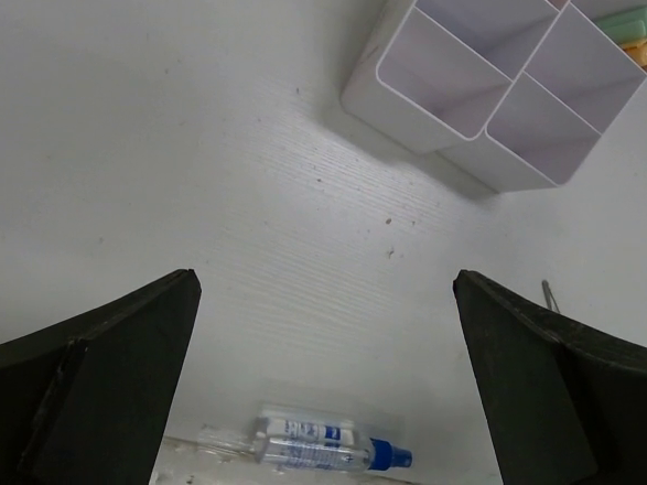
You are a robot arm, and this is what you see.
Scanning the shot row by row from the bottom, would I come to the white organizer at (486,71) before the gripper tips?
No.
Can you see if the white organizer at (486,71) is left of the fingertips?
No.
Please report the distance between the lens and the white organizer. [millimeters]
310
